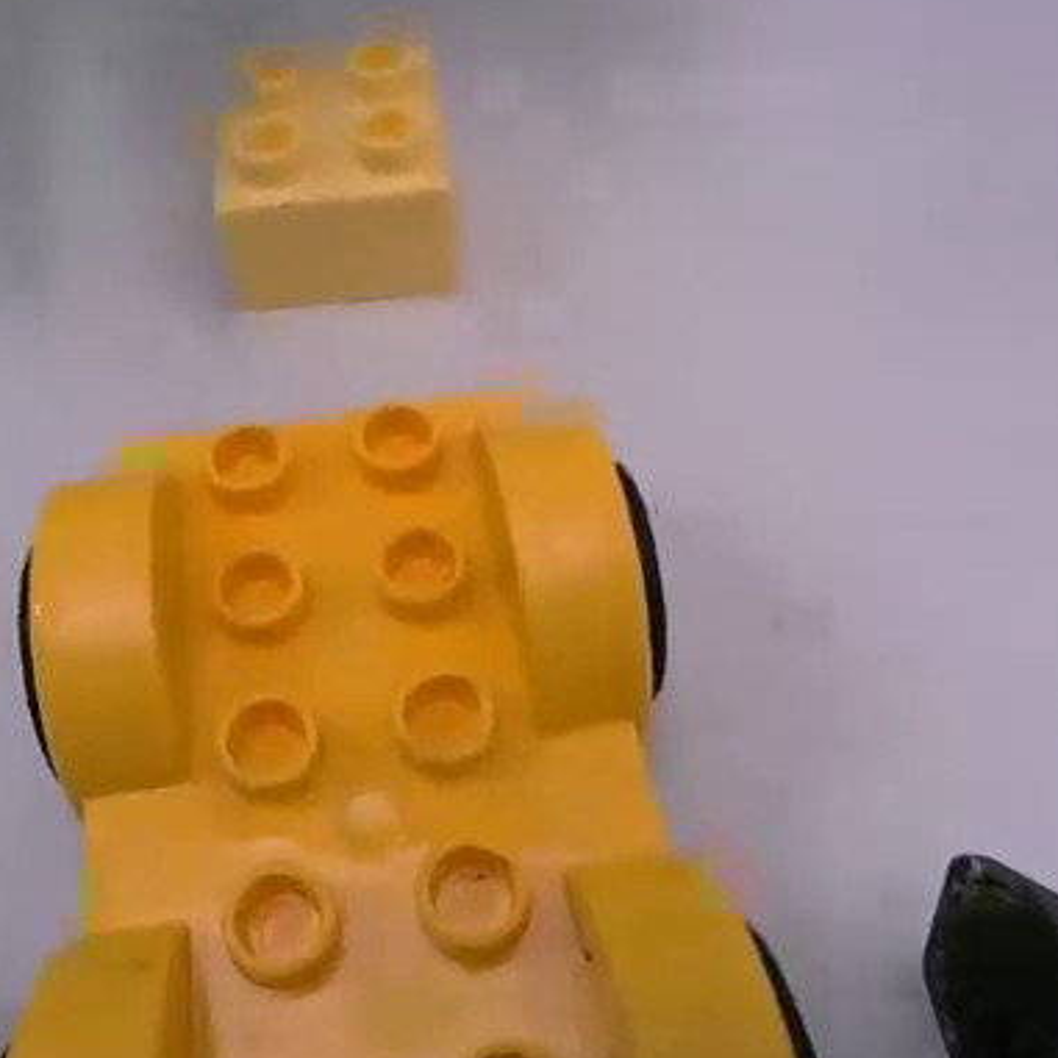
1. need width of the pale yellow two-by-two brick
~3.2 cm
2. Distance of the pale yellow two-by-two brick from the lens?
~14.6 cm
